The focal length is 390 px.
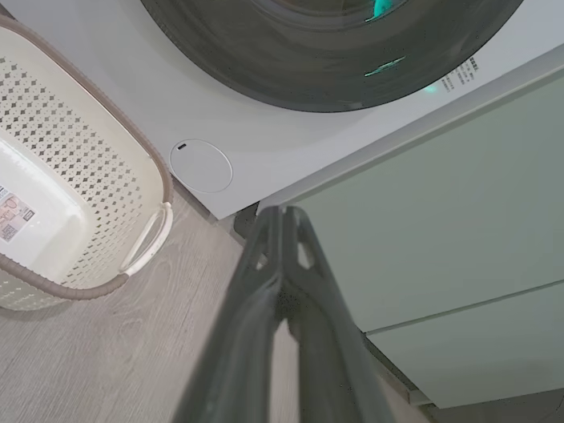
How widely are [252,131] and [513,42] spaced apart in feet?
1.219

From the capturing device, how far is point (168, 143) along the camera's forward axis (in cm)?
66.1

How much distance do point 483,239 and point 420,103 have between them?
0.295 m

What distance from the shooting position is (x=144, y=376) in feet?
1.850

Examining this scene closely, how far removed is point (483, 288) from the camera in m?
0.765

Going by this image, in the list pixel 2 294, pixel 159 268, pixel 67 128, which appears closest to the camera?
pixel 2 294

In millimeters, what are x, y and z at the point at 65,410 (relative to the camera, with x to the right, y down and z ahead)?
(-248, 227, 475)

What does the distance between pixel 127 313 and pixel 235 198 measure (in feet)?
0.837

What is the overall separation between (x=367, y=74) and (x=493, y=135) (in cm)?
21.1

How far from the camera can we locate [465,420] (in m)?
1.196

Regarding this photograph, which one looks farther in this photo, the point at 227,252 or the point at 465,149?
the point at 227,252

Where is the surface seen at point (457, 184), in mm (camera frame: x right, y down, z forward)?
(273, -42, 607)

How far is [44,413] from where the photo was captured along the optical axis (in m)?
0.456

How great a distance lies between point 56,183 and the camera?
546mm

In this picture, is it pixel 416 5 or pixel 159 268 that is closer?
pixel 416 5

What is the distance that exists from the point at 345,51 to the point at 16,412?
54.5 cm

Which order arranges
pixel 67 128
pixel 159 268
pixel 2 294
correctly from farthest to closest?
pixel 159 268
pixel 67 128
pixel 2 294

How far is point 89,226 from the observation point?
1.824ft

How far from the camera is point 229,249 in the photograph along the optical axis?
79.7 cm

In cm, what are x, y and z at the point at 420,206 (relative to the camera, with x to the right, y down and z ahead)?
(22.9, -0.9, 65.0)

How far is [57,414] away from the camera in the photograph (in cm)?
46.7

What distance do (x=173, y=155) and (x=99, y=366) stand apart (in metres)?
0.334
